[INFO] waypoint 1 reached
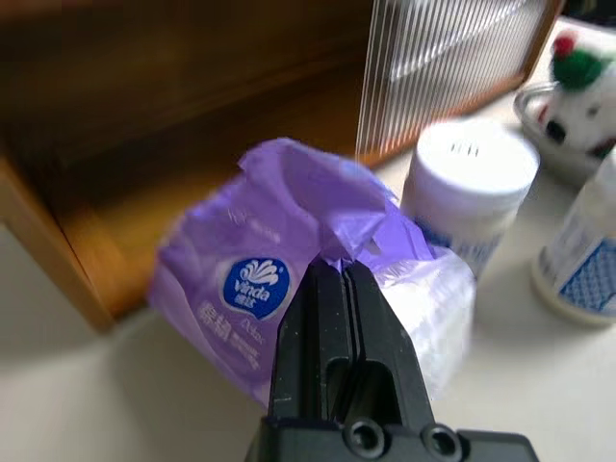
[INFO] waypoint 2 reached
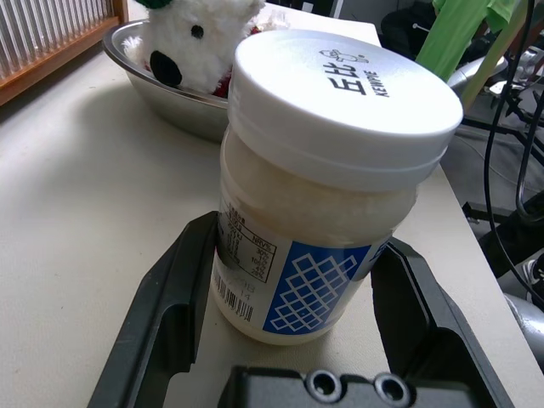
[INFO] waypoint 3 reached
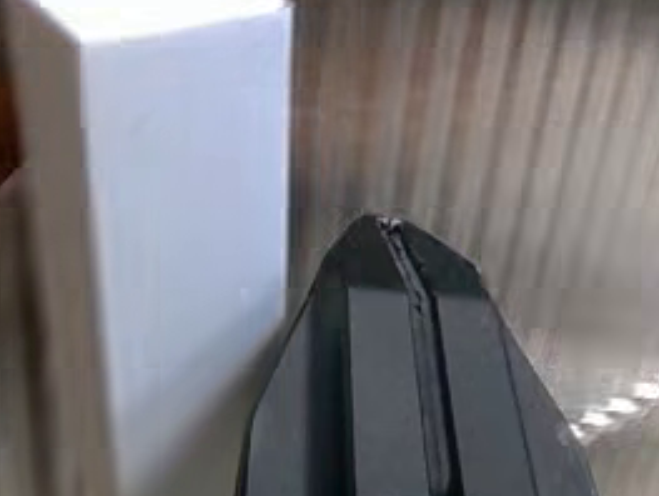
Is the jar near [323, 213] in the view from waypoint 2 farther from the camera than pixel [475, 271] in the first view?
No.
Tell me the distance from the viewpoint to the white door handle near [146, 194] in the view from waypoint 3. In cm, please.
Approximately 7.8 cm.
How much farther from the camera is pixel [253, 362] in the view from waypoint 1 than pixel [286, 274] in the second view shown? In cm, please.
3.4 cm.
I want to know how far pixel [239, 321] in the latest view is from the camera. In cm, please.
Approximately 8.8 cm.
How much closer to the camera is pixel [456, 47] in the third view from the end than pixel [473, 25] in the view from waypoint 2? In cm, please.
54.2 cm.
